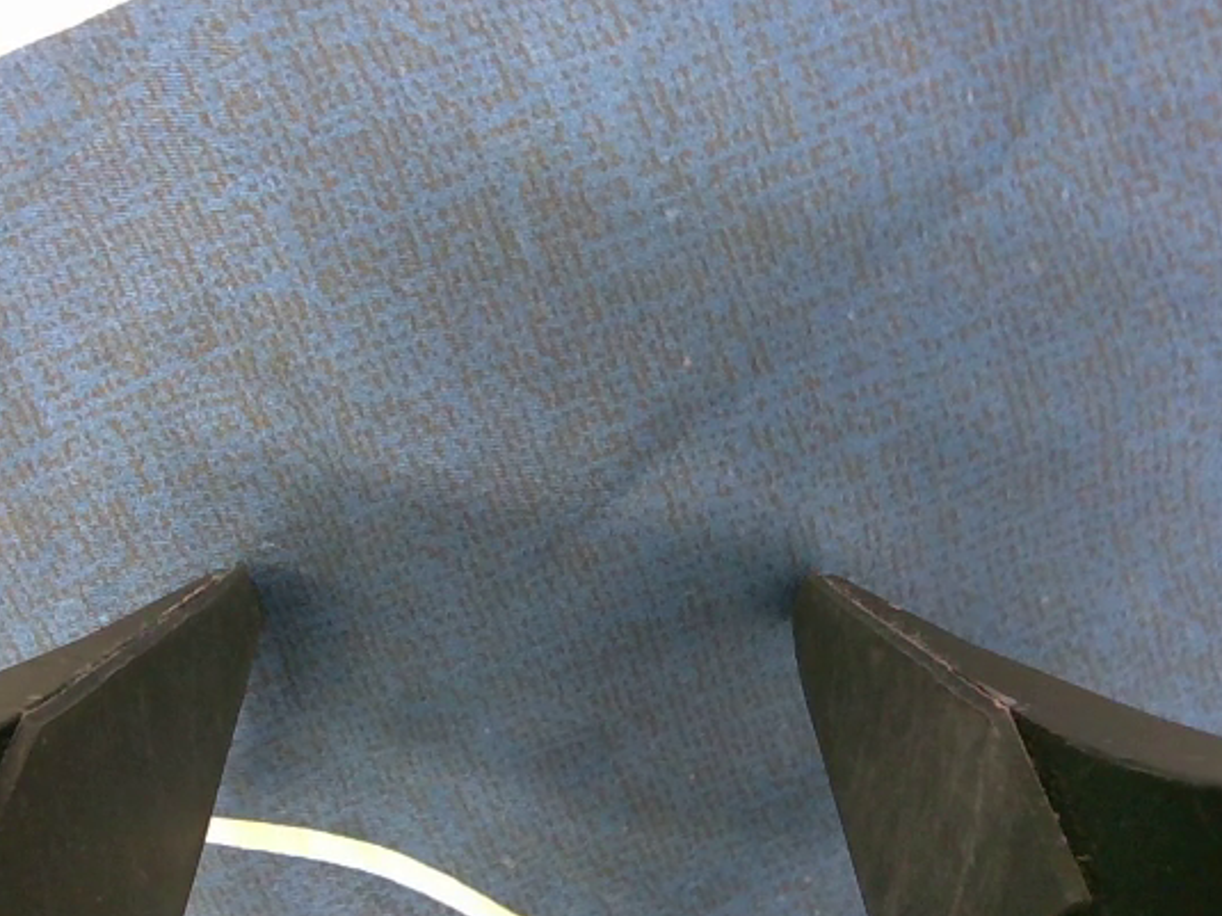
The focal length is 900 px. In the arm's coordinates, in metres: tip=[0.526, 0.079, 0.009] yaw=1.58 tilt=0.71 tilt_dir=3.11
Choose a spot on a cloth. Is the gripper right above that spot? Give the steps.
Cloth: at (551, 259)
Spot straight below the gripper: (519, 588)
Error right in the picture ≈ 0.005 m
Error up in the picture ≈ 0.053 m
Picture right, in the arm's axes = (cos(yaw), sin(yaw)) = (cos(1.58), sin(1.58)) = (-0.009, 1.000)
Picture up, in the arm's axes = (-sin(yaw), cos(yaw)) = (-1.000, -0.009)
Move = error right × picture right + error up × picture up = 0.005 × (-0.009, 1.000) + 0.053 × (-1.000, -0.009) = (-0.053, 0.005) m
Target = tip + move = (0.526, 0.079) + (-0.053, 0.005) = (0.473, 0.084) m
Distance to move = √((-0.053)² + 0.005²) = 0.053 m
Lined up (within 0.02 m)? 0.053 ≥ 0.02, so no
